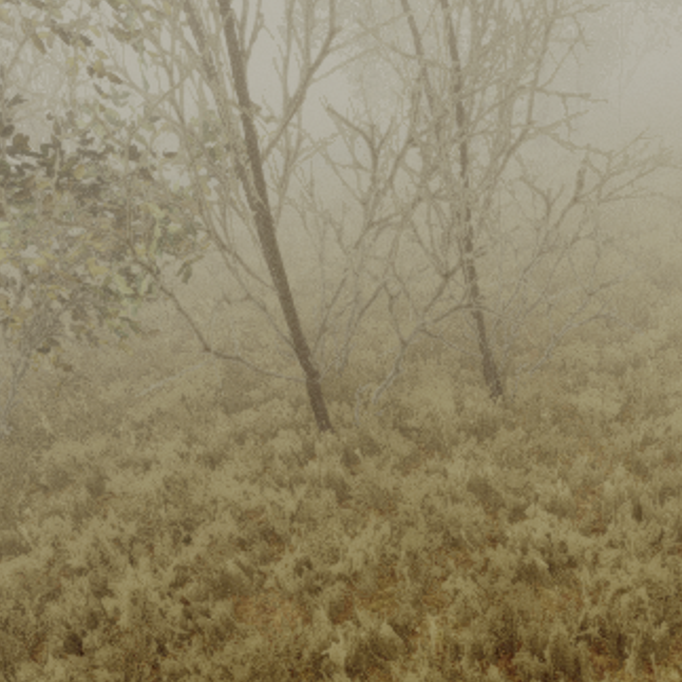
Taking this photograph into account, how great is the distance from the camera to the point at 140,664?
4.58 m

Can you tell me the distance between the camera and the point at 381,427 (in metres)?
6.92

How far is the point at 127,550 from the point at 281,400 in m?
2.89

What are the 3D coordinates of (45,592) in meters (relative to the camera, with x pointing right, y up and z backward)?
(-2.47, -2.13, -5.79)

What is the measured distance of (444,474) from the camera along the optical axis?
634cm

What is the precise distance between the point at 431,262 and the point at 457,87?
171 cm

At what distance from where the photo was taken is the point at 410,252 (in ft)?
44.0

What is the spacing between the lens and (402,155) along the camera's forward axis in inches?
241

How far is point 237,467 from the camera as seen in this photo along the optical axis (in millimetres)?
6277

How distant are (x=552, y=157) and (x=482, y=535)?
15.7 metres

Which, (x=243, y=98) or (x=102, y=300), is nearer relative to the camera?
(x=243, y=98)

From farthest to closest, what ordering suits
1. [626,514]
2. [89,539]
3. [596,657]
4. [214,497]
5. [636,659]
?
[214,497] → [89,539] → [626,514] → [596,657] → [636,659]

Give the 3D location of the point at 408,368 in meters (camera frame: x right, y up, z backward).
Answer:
(0.80, -0.33, -7.70)

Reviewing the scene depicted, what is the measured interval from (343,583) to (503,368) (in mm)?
3978

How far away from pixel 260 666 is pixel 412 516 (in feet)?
5.49

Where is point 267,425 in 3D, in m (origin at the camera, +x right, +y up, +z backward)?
(-0.80, -0.96, -7.59)

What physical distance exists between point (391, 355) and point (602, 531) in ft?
11.9

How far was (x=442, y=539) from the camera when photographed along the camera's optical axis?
508 cm

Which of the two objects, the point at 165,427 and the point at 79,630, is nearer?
the point at 79,630

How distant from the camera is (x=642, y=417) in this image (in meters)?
6.60

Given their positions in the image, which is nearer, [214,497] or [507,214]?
[214,497]

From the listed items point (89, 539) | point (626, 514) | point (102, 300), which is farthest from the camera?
point (102, 300)
